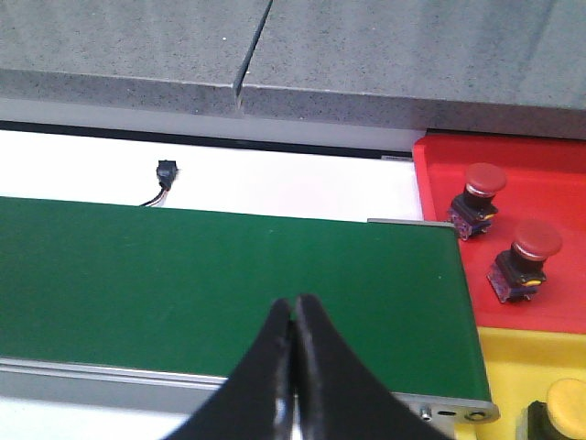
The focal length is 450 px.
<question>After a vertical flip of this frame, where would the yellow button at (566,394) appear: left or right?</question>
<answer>right</answer>
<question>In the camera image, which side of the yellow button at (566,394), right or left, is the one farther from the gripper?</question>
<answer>right</answer>
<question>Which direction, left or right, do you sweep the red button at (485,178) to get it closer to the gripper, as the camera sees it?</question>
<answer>left</answer>
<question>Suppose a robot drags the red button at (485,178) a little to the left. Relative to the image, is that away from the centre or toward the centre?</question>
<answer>toward the centre</answer>
